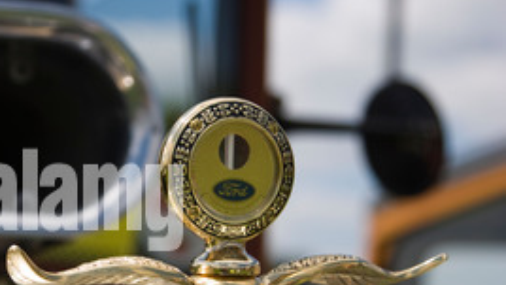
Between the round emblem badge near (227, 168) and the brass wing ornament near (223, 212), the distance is 2 centimeters.
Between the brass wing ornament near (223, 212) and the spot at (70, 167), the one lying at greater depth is the spot at (70, 167).
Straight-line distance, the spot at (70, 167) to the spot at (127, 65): 9 centimeters.
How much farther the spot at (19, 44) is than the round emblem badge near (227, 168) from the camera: 31 centimeters.
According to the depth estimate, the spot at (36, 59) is 126 centimeters from the camera.
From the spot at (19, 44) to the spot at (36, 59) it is 2 centimeters.
